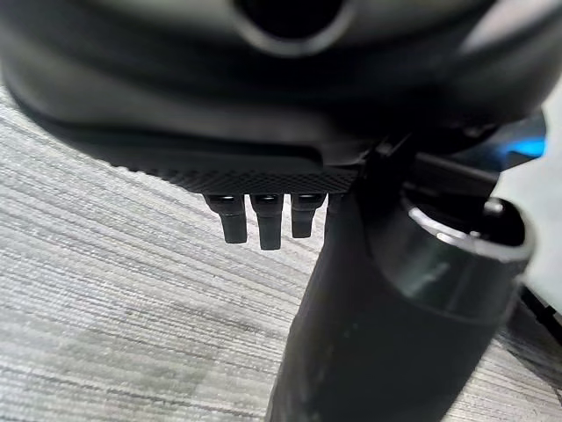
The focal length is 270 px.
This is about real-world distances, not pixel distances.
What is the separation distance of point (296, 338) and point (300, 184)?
0.046 m

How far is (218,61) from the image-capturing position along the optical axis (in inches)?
1.75

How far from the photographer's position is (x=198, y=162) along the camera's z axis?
6.7 centimetres

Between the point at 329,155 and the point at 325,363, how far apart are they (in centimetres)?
5.2

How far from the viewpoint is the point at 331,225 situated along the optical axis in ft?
0.246

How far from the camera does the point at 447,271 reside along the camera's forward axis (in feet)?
0.158

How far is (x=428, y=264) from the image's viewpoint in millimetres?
49

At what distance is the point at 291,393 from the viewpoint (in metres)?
0.082

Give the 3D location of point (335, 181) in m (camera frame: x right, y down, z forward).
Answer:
(0.012, -0.012, 0.077)

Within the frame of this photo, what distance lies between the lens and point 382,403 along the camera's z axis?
0.065 m

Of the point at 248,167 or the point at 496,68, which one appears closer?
the point at 496,68

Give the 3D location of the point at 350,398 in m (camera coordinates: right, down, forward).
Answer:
(0.014, 0.044, 0.068)

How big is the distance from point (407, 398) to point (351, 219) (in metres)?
0.043

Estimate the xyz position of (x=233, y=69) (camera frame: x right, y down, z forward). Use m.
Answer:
(-0.010, -0.026, 0.045)

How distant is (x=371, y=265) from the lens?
0.181ft

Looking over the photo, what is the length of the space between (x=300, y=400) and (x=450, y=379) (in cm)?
4.1

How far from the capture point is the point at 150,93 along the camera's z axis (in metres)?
0.049
